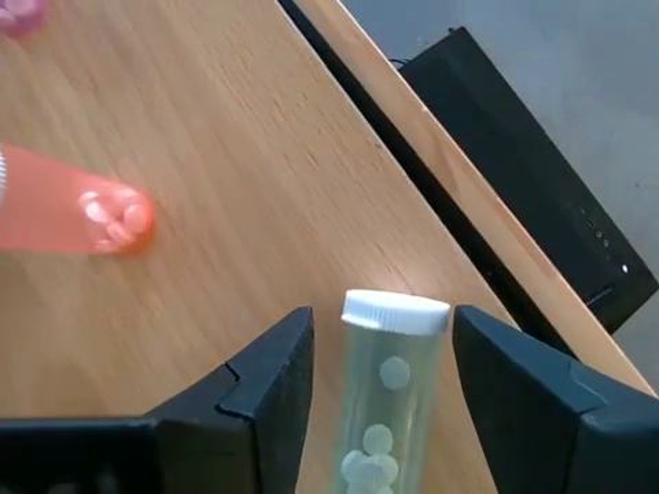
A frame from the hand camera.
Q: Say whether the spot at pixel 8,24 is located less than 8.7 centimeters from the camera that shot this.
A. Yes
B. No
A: B.
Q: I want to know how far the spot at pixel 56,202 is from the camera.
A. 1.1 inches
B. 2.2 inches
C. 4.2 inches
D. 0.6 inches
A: C.
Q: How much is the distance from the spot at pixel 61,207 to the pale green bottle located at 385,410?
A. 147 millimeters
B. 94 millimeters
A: B.
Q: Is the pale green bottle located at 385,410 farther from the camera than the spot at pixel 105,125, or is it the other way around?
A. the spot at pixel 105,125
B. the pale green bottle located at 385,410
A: A.
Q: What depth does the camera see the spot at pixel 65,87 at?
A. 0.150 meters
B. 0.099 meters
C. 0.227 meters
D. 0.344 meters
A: A.
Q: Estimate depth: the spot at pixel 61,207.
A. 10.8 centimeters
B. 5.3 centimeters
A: A.
